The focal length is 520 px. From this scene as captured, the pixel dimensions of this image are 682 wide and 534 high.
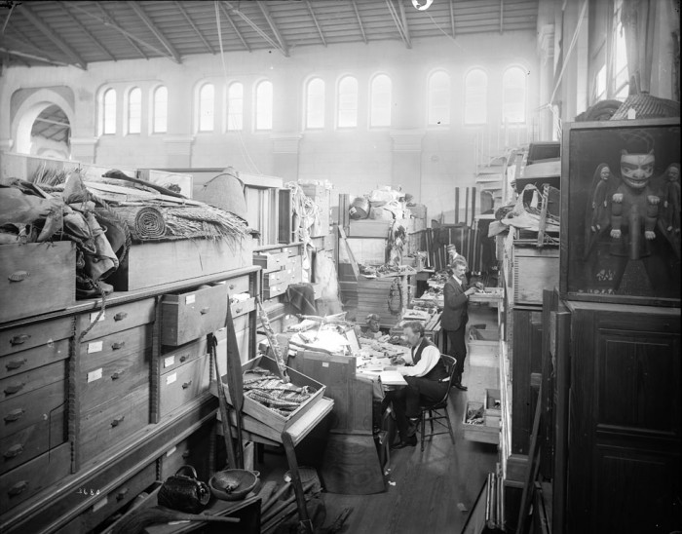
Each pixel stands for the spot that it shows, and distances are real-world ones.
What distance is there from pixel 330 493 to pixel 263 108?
16.4m

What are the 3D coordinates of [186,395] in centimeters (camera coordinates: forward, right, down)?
(412, -122, 101)

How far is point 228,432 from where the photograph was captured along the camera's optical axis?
13.5 feet

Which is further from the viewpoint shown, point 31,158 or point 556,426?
point 31,158

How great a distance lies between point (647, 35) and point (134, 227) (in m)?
3.69

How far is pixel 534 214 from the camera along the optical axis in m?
3.82

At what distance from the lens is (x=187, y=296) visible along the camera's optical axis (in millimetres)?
3740

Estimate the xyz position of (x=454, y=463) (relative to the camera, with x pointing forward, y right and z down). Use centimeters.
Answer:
(569, 124, 214)

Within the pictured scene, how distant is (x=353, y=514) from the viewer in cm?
466

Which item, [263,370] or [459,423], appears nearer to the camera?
[263,370]

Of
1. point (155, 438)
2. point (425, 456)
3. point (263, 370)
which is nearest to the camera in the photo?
point (155, 438)

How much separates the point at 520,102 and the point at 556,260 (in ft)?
48.6

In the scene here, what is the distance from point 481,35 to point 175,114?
1109 centimetres

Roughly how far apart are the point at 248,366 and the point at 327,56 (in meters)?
15.6

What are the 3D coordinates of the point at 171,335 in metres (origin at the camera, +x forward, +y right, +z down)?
(3.67, -1.19, 0.48)

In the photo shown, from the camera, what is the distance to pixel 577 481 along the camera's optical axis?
2.12 metres

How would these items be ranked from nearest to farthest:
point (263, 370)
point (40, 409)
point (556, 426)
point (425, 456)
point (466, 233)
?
point (556, 426) < point (40, 409) < point (263, 370) < point (425, 456) < point (466, 233)

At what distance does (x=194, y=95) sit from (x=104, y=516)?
18.3 meters

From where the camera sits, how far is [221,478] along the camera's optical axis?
353cm

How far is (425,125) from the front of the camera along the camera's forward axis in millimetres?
17422

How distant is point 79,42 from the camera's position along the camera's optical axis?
1864 cm

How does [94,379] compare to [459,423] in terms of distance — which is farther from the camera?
[459,423]

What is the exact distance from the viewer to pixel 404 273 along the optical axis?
33.9 feet
